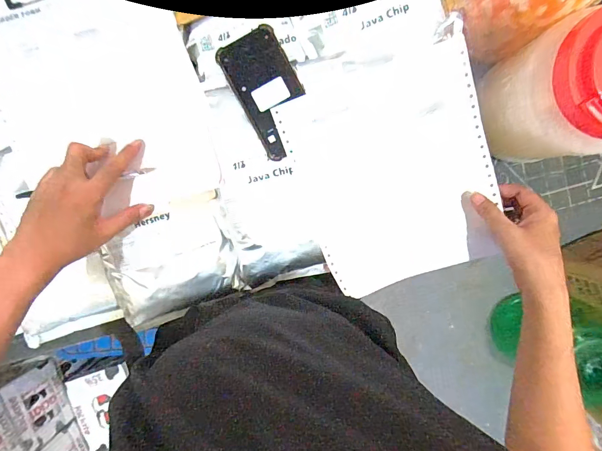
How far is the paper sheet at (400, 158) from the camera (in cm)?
44.6
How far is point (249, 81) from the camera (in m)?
0.428
